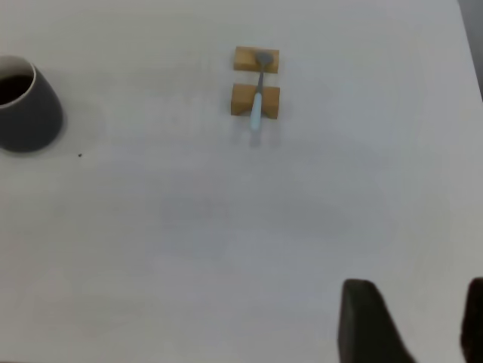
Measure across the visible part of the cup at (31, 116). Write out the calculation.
Actual span ≈ 10.5 cm
Endpoints: (31, 63), (31, 151)
Span in pixels = 151 − 63 = 88 px
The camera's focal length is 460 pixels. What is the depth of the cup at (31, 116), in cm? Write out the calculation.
Depth = focal length × actual span / span in pixels = 460 × 10.5 / 88 = 54.9 cm
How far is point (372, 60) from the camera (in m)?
0.644
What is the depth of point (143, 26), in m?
0.660
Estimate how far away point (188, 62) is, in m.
0.633
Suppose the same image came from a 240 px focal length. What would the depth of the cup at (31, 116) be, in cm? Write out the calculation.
Depth = focal length × actual span / span in pixels = 240 × 10.5 / 88 = 28.6 cm
